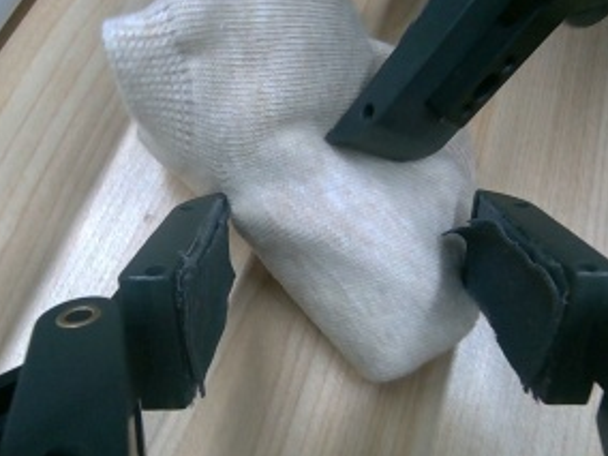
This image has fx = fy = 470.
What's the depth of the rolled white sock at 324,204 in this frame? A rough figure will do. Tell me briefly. Somewhere near 92 mm.
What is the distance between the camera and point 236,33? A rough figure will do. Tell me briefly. It's 83 mm away.
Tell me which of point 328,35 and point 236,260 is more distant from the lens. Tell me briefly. My answer is point 236,260.
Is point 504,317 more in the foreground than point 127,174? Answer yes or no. Yes
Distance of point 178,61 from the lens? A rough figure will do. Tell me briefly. It's about 80 mm away.
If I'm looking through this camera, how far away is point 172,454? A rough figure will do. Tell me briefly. About 99 mm from the camera.
